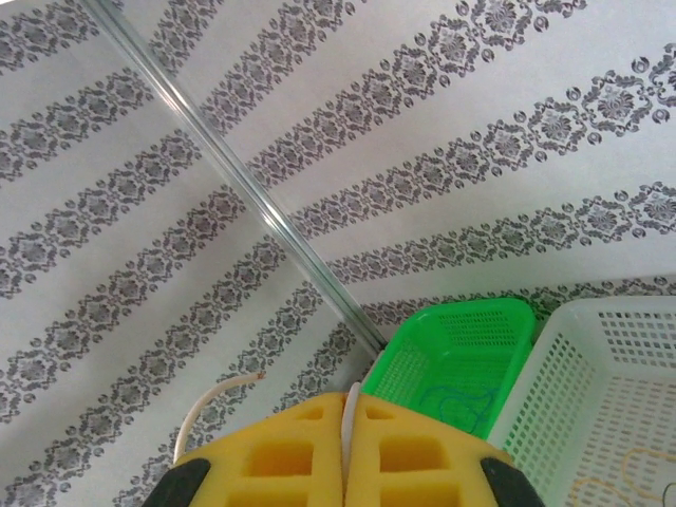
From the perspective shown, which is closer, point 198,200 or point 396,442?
point 396,442

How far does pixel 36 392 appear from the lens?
0.616m

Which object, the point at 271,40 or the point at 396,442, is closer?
the point at 396,442

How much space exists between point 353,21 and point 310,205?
367mm

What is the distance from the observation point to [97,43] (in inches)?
28.65

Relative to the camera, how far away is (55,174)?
66.6cm

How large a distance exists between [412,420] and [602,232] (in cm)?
54.6

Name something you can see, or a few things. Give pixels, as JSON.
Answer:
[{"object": "thin white cable", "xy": [348, 413]}]

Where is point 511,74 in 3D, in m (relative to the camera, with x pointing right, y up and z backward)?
(0.190, 0.202, -0.453)

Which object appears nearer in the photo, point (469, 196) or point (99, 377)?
point (469, 196)

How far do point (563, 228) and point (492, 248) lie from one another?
0.112 m

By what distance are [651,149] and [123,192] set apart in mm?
763

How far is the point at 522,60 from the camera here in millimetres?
437

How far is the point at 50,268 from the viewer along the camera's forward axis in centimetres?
64.7

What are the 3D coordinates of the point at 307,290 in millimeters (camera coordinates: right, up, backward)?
(-68, -74, -932)

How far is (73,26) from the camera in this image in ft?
2.320

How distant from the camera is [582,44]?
1.307 ft

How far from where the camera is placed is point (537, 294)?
644mm
